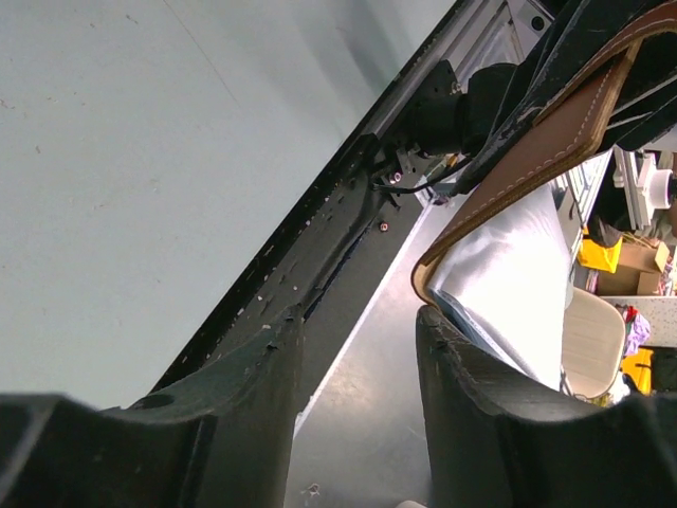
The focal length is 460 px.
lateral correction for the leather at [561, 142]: Right
